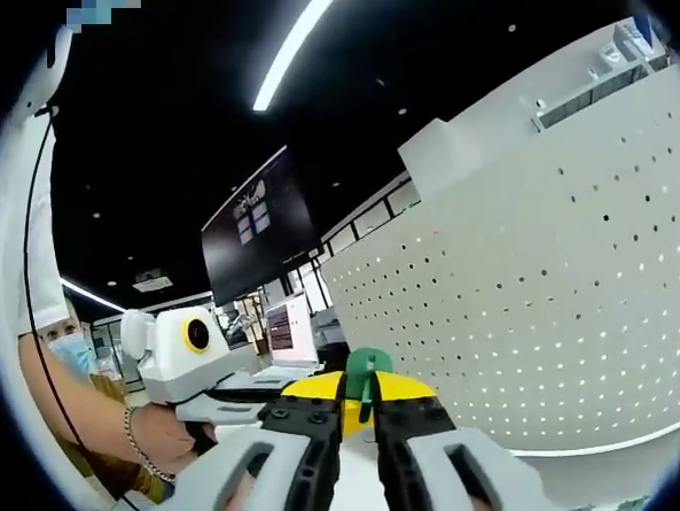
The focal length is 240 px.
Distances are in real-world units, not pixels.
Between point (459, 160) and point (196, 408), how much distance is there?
2.877m

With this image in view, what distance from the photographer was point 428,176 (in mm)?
2662

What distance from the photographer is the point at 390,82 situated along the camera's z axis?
2.001 meters

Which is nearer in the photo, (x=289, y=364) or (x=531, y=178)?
(x=531, y=178)

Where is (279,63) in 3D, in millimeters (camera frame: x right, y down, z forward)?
(-428, -1277, 1211)

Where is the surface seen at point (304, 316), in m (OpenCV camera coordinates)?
(-0.112, 0.189, 0.737)

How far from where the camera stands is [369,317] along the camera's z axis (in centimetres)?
38.4

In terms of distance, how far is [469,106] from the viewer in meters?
2.239

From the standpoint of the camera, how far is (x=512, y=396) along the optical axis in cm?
19.5

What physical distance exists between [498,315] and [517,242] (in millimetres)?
79

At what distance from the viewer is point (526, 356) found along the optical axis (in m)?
0.182

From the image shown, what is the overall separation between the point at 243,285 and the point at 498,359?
2.532ft

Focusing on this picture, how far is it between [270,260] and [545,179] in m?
0.689

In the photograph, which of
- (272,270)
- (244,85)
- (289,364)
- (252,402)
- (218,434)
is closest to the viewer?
(218,434)

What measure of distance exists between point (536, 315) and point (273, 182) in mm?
712

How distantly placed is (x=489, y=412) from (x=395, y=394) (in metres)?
0.262

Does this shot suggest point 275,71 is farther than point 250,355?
No

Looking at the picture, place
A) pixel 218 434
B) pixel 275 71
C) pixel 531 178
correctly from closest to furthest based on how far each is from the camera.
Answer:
pixel 218 434
pixel 531 178
pixel 275 71

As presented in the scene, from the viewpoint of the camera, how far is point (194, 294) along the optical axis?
5.520 m

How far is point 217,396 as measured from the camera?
0.144m

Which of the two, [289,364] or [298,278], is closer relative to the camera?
[289,364]

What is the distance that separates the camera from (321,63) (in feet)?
5.503

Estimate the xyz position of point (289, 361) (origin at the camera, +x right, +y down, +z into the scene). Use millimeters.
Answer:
(-183, 373, 794)
